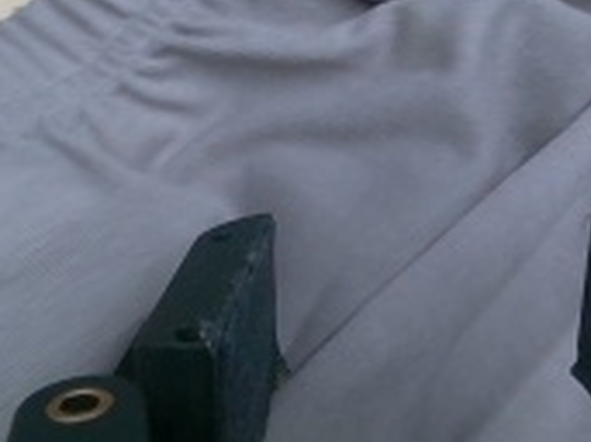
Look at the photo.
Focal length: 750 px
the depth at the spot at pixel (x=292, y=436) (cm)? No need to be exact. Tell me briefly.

11 cm or so.

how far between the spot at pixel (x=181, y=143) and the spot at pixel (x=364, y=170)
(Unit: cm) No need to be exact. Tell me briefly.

About 4 cm apart.

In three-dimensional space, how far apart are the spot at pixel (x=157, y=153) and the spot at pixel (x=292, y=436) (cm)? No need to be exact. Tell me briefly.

~6 cm

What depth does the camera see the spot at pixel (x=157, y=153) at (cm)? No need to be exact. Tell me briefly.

The depth is 14 cm.

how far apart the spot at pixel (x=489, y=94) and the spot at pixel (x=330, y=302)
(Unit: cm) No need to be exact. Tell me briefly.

About 5 cm, straight-line.

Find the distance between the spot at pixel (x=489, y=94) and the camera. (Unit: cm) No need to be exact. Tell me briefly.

Looks like 14 cm.

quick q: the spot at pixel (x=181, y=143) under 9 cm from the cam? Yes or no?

no

